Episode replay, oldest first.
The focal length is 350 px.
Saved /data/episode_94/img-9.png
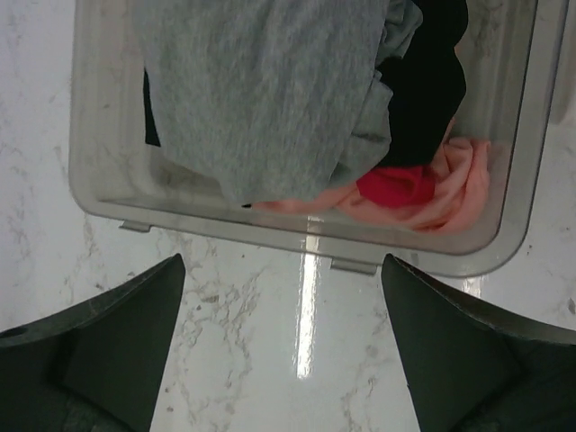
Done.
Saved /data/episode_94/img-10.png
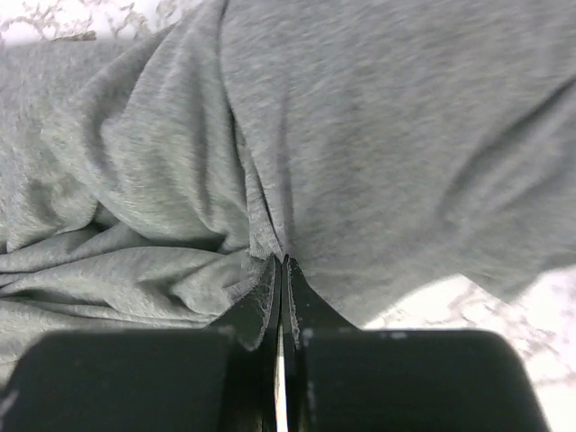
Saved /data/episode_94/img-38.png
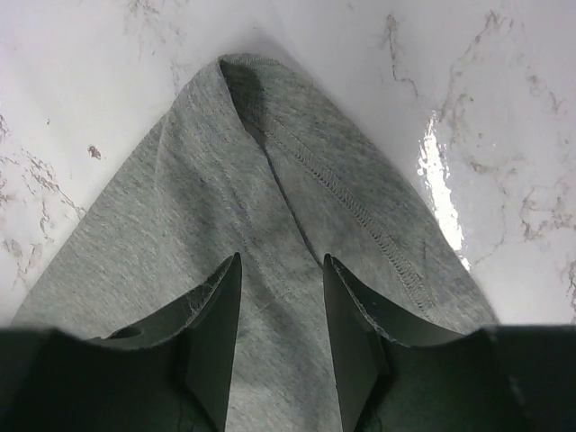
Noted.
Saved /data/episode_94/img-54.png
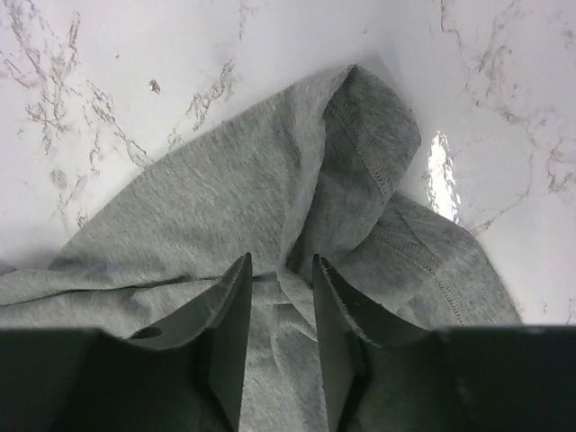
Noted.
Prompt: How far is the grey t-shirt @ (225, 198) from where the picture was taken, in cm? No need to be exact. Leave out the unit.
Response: 19

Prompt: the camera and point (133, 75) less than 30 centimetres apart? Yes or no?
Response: Yes

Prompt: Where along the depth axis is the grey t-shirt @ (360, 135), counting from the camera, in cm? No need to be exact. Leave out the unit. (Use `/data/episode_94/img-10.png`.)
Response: 15

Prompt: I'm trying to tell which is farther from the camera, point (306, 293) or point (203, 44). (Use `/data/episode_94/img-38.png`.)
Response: point (306, 293)

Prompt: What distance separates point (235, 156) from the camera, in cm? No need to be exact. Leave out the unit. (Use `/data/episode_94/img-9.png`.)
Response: 24

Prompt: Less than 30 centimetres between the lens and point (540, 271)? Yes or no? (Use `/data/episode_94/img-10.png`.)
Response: Yes

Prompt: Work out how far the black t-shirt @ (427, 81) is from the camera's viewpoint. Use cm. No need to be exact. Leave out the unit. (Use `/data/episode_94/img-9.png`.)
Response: 26

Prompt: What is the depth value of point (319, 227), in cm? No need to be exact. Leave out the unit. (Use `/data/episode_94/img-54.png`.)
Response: 16

